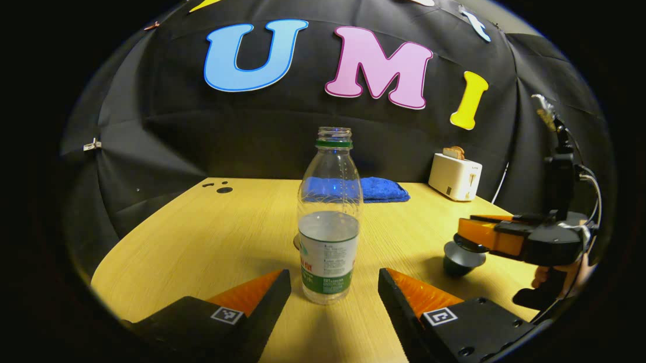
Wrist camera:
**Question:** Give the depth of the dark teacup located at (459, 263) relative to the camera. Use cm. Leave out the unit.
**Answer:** 20.3

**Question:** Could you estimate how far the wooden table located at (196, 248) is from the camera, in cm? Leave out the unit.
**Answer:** 25.8

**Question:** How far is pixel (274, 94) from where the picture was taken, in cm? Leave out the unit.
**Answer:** 47.3

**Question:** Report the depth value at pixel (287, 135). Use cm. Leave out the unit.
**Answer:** 54.7

